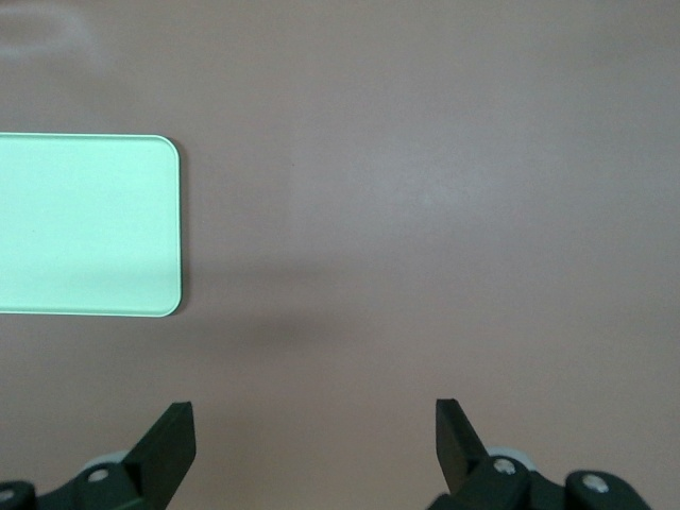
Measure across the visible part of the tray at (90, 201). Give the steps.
Real span ~ 26.4 cm
Edges: (90, 135), (90, 313)
Apparent span = 313 - 135 = 178 px
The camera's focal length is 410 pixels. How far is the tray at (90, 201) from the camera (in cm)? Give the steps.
Distance from the camera = focal length * real span / apparent span = 410 * 26.4 / 178 = 60.8 cm
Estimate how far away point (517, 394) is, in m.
0.61
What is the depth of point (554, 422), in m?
0.62
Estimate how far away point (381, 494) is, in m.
0.64
